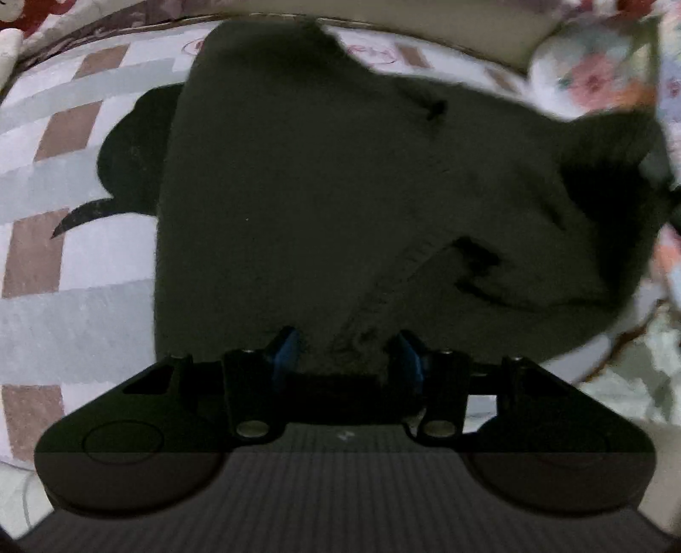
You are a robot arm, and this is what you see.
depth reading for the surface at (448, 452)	0.052 metres.
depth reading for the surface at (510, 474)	0.042 metres.
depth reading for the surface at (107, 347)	0.169 metres.
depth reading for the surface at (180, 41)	0.300 metres.
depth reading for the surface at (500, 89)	0.443 metres.
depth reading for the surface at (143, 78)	0.262 metres.
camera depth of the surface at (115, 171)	0.214 metres.
